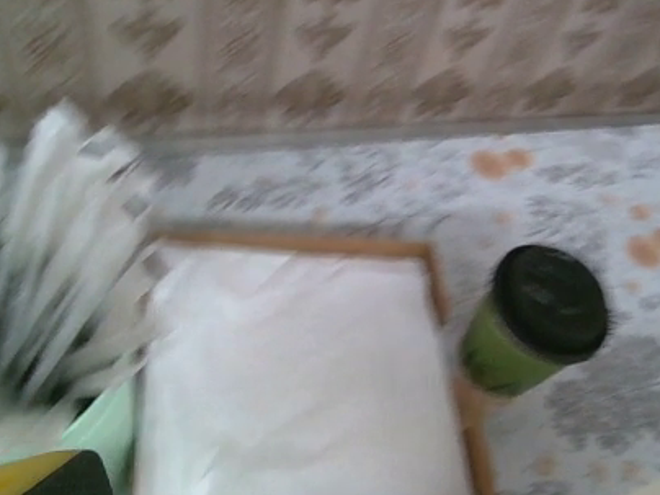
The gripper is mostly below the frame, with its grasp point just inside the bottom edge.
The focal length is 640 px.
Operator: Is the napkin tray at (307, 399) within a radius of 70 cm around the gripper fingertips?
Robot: Yes.
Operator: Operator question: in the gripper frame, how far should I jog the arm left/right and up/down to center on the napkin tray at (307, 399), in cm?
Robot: Left 6.7 cm / down 19.7 cm.
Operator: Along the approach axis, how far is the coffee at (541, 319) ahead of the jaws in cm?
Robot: 27.2 cm.
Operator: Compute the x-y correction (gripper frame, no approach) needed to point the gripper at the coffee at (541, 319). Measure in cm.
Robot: Right 8.2 cm / down 14.6 cm.
